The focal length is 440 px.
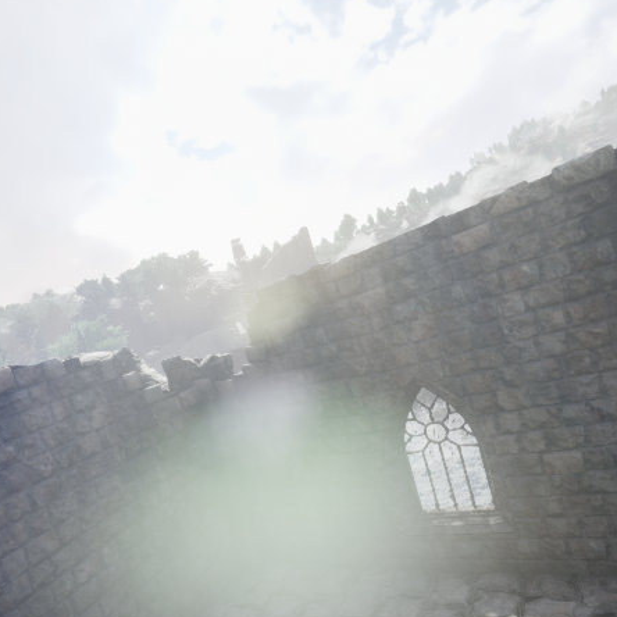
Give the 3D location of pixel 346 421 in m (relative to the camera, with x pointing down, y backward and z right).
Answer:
(2.53, -9.65, 0.80)

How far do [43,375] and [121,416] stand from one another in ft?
6.04

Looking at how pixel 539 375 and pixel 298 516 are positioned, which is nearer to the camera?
pixel 539 375

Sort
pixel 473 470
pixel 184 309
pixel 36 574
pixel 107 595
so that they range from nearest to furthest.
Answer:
pixel 36 574, pixel 107 595, pixel 473 470, pixel 184 309

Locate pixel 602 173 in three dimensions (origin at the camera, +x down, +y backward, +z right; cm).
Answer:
(-191, -729, 424)

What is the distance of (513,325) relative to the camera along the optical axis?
8.08m

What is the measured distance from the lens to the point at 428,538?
30.1 ft

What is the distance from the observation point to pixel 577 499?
26.2 feet

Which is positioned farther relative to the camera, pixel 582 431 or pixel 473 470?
pixel 473 470

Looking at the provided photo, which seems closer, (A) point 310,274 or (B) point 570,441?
(B) point 570,441

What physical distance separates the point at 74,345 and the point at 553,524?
6431 cm

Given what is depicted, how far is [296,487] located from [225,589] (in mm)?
3089

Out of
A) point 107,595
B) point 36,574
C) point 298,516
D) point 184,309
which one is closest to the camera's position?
point 36,574

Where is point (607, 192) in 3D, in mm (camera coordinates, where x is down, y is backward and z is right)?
(-1640, -7347, 4370)

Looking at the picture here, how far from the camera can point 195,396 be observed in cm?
1086

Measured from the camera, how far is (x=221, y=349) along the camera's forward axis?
232 feet

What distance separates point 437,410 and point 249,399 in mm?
22853

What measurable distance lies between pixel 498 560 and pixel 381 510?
7.71ft

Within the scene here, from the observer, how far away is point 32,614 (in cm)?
640

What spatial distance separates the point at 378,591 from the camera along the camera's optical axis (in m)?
8.92

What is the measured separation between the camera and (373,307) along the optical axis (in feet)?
29.5

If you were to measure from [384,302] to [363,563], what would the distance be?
6.09 metres

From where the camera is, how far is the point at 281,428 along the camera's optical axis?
10433 mm
